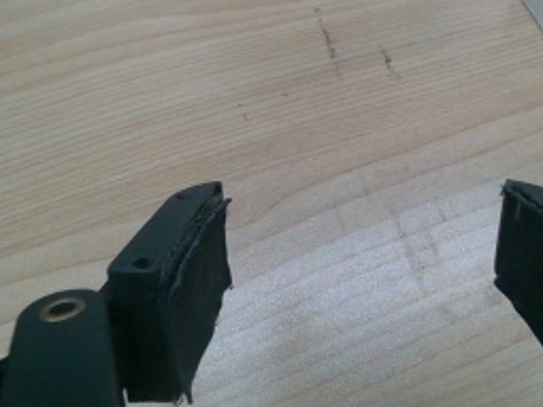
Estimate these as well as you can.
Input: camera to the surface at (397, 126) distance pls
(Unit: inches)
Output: 6.9 in
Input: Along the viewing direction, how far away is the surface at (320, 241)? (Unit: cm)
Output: 16.5 cm
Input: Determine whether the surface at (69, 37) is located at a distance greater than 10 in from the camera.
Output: No
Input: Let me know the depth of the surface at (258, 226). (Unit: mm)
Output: 171 mm
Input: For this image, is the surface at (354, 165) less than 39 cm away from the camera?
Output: Yes
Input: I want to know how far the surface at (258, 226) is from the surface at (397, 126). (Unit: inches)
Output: 2.6 in
